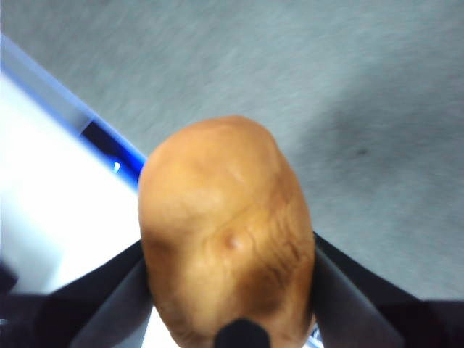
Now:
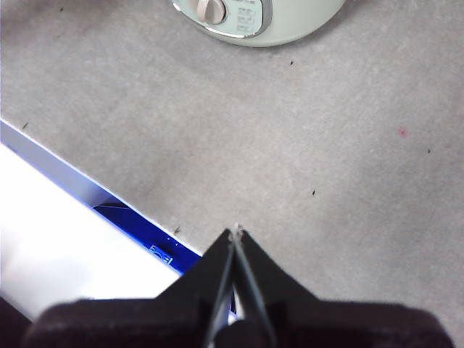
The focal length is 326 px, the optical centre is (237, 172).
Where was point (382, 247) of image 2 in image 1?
[435, 230]
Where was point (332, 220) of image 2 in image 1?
[379, 190]
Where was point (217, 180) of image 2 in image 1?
hidden
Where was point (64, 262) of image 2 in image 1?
[43, 203]
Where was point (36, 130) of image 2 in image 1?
[4, 28]
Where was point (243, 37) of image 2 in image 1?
out of view
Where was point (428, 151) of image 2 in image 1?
out of view
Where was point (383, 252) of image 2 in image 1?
[435, 236]
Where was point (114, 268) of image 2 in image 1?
[104, 217]
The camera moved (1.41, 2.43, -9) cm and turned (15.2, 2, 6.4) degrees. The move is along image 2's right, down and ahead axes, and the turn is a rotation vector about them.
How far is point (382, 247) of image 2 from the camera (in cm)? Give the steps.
In image 1: (435, 230)
Lens distortion: small
Without the rotation = (435, 230) rotated by (-15.2, -2, -6.4) degrees = (445, 299)
Parallax in x = 445 − 382 = 63 px
Pixels from centre = 445 − 237 = 208 px
Depth = (focal length × move right − pixels from centre × move ahead) ÷ parallax = (326 × 1.41 − 208 × (-9)) ÷ 63 = (459.66 − (-1872)) ÷ 63 = 2331.66 ÷ 63 = 37.0 cm
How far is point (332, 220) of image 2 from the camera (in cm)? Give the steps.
In image 1: (379, 190)
Lens distortion: small
Without the rotation = (379, 190) rotated by (-15.2, -2, -6.4) degrees = (378, 263)
Parallax in x = 378 − 332 = 46 px
Pixels from centre = 378 − 237 = 141 px
Depth = (focal length × move right − pixels from centre × move ahead) ÷ parallax = (326 × 1.41 − 141 × (-9)) ÷ 46 = (459.66 − (-1269)) ÷ 46 = 1728.66 ÷ 46 = 37.6 cm
